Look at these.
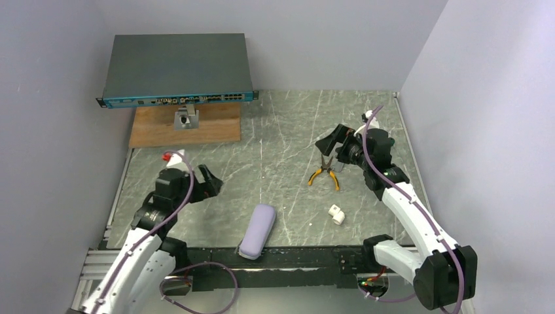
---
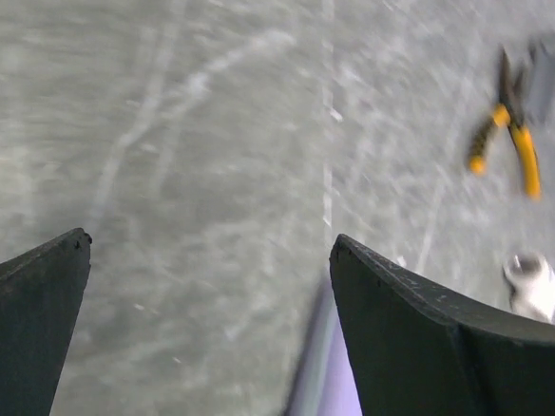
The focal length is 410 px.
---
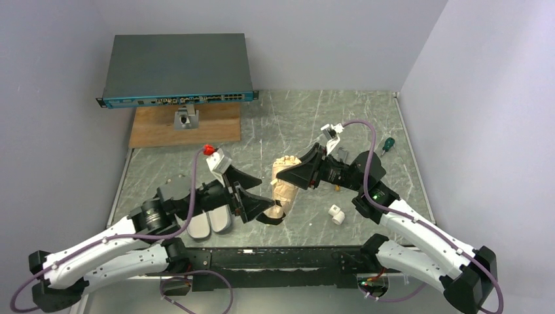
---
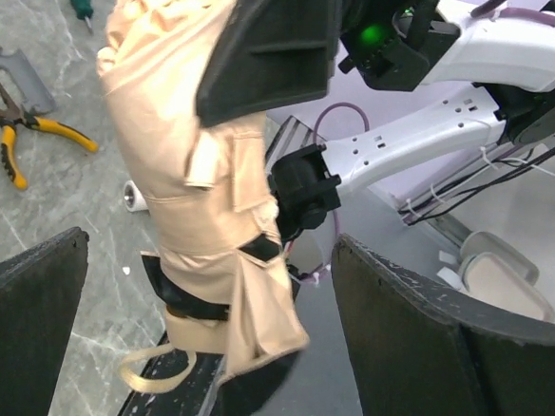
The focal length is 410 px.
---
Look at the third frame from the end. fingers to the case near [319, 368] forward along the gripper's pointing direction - 12 millimetres
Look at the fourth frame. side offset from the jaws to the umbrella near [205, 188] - left: 2 millimetres
